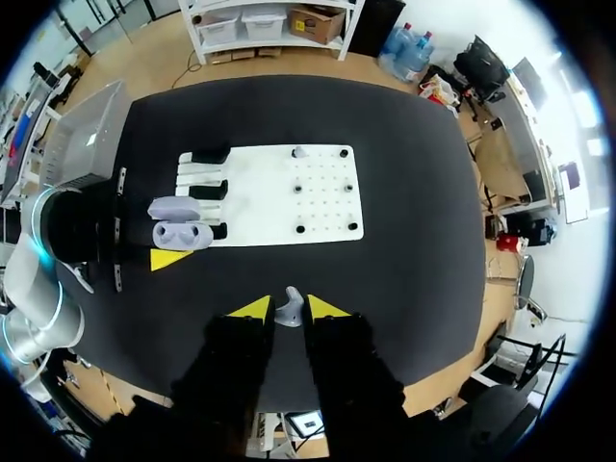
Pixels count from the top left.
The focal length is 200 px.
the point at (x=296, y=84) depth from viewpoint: 13in.
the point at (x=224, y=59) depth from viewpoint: 45in.
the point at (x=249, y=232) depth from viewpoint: 11in.
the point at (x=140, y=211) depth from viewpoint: 11in.
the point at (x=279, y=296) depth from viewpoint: 11in.
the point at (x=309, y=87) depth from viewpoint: 13in.
